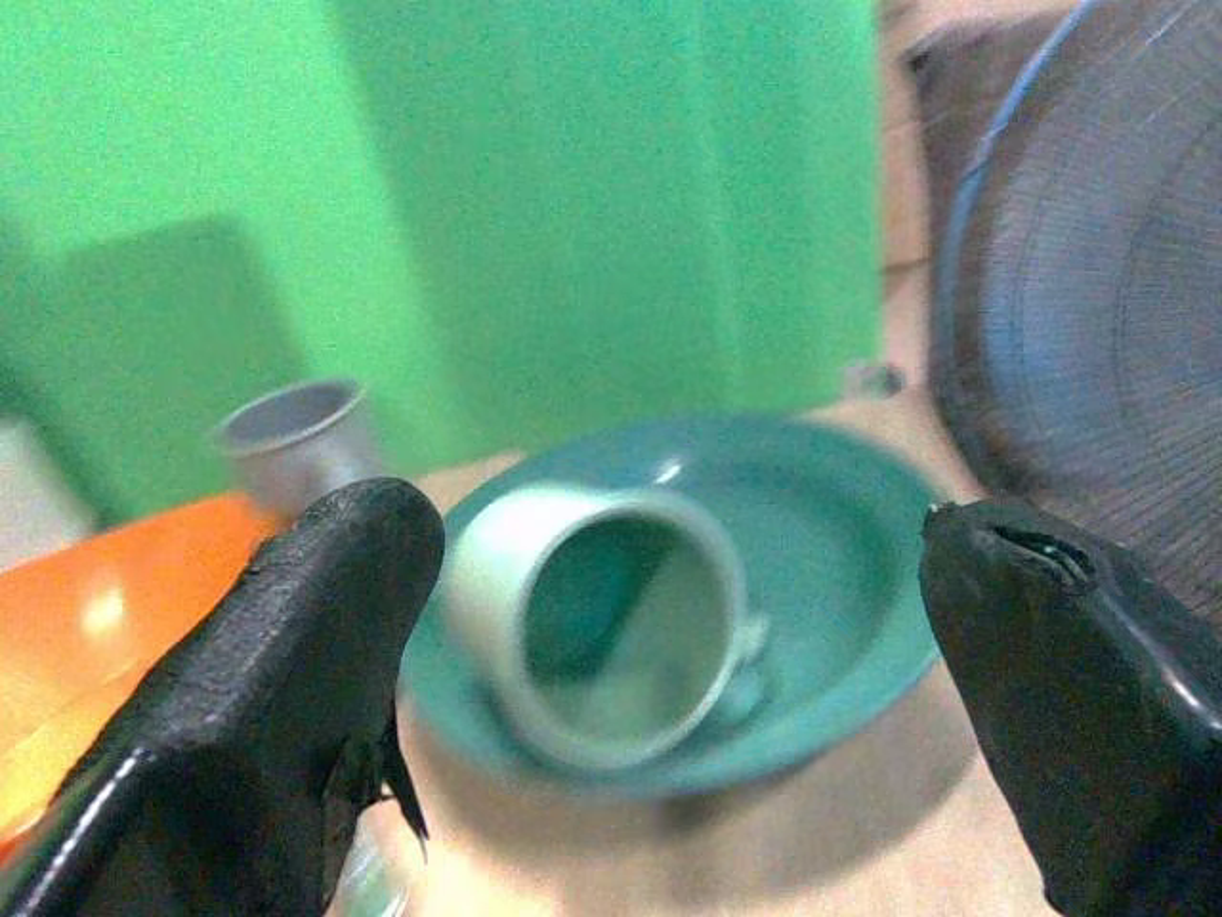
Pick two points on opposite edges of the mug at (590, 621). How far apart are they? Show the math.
Physical span ≈ 8.6 cm
Edges: (477, 669), (738, 560)
Span in pixels = √((738 − 477)² + (669 − 560)²) = 283 px
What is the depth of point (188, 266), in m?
0.410
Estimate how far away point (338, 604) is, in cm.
7.1
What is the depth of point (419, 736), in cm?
28.0
